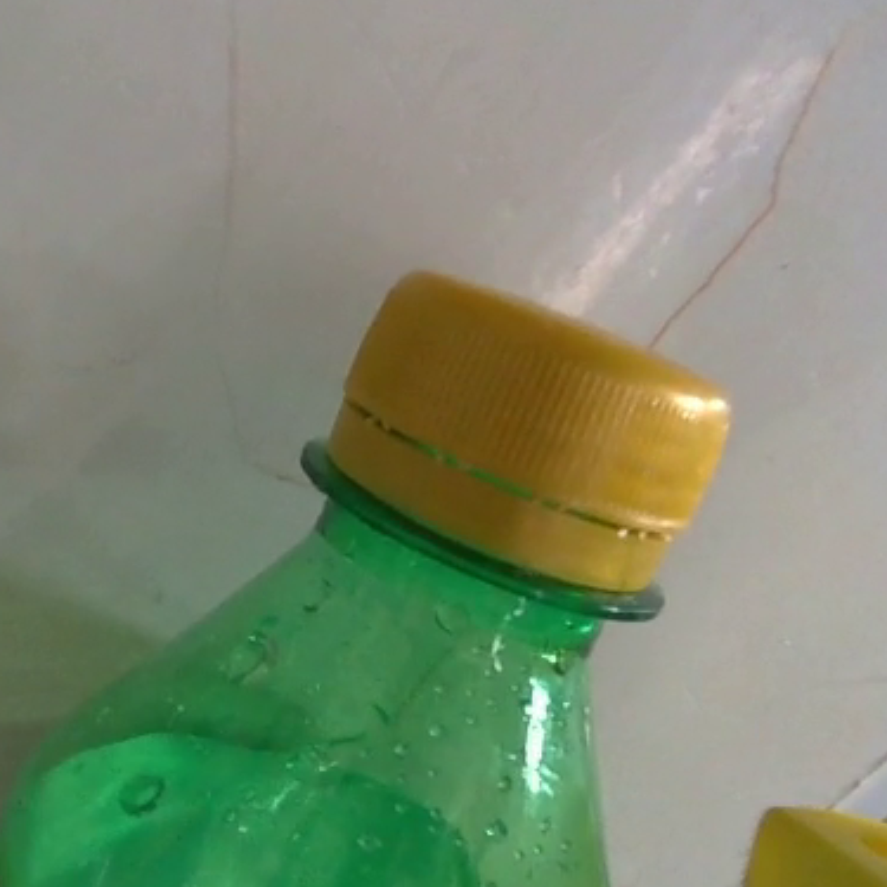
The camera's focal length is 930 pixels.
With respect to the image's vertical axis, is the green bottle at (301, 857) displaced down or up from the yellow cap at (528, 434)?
Down
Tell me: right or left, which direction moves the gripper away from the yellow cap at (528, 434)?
Left
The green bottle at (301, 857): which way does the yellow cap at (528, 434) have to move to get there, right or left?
Left
